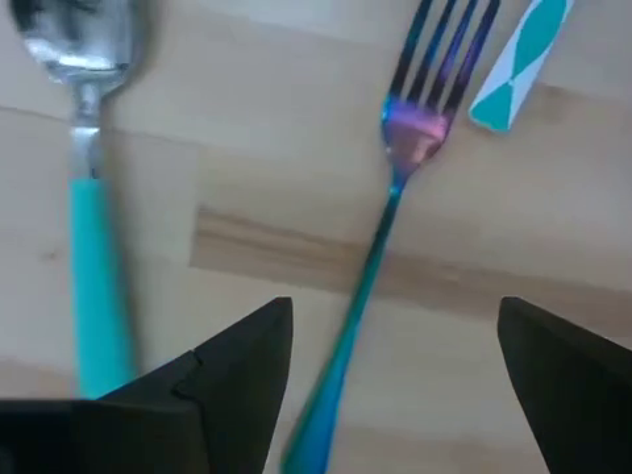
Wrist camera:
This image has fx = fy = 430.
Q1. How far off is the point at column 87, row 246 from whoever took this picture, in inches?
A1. 5.9 in

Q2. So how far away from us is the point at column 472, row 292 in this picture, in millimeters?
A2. 159 mm

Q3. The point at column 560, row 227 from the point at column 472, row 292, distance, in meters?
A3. 0.041 m

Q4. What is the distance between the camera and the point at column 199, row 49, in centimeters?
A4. 14.7 cm

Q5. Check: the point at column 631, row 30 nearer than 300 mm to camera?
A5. yes

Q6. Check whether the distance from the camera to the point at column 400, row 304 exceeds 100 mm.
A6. yes

